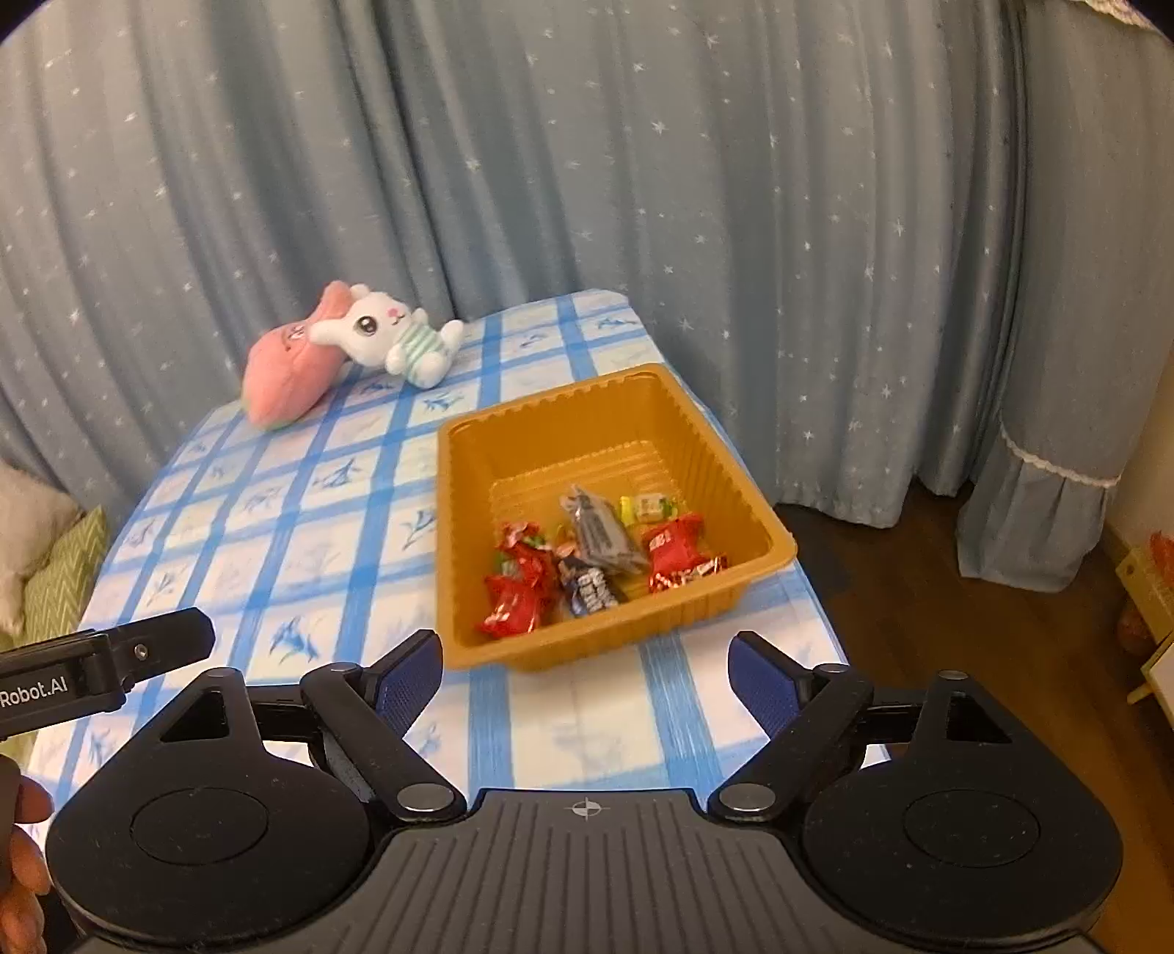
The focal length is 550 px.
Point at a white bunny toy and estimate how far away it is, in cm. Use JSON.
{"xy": [376, 332], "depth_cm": 62.2}
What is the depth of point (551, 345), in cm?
70.7
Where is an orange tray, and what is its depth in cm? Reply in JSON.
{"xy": [625, 432], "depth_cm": 50.7}
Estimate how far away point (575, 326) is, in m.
0.741
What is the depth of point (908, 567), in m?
1.199
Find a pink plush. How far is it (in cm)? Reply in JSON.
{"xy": [291, 372], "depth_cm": 64.5}
